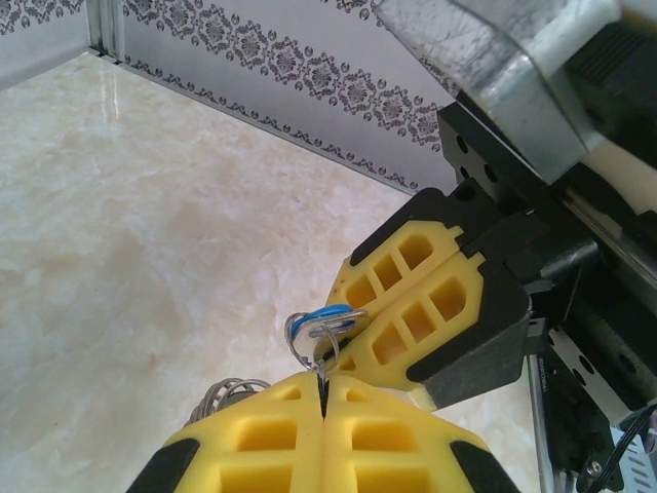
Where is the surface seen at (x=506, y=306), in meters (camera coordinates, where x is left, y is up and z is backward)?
(-0.047, -0.014, -0.102)

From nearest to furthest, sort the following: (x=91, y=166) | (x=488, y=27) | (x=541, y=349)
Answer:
1. (x=488, y=27)
2. (x=541, y=349)
3. (x=91, y=166)

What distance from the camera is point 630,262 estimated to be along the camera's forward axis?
98mm

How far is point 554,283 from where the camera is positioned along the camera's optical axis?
0.337 ft

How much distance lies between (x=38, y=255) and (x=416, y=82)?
517mm

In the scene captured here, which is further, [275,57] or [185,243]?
[275,57]

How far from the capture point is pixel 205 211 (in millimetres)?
461

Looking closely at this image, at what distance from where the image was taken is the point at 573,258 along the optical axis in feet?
0.33

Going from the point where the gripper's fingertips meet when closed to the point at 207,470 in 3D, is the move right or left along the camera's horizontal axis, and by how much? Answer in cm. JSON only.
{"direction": "left", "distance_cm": 1.7}

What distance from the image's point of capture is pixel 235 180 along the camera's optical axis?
51.1 centimetres

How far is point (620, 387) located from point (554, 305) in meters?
0.03

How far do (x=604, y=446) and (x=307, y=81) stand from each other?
23.47 inches

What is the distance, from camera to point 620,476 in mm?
385

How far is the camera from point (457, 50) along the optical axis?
65mm

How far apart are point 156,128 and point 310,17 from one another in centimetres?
26.6

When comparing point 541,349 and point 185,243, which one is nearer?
point 541,349

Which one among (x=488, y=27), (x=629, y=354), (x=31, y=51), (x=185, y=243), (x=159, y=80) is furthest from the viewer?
(x=159, y=80)

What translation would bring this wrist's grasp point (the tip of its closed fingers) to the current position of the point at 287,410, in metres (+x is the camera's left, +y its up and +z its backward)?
(0.007, 0.005, 0.019)

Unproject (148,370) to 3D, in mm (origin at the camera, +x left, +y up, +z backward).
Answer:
(140, -97, -325)

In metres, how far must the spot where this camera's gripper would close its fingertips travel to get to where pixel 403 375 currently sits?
0.03

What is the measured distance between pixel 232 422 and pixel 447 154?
12.3 centimetres

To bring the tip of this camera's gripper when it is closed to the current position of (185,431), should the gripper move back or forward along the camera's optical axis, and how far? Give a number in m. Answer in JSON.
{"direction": "back", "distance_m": 0.027}

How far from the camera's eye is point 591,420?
0.41 m

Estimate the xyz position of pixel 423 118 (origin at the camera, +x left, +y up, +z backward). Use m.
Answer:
(-0.156, 0.201, -0.617)

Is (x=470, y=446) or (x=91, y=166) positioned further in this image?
(x=91, y=166)

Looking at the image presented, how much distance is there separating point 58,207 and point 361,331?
39.5cm

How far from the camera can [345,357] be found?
129 mm
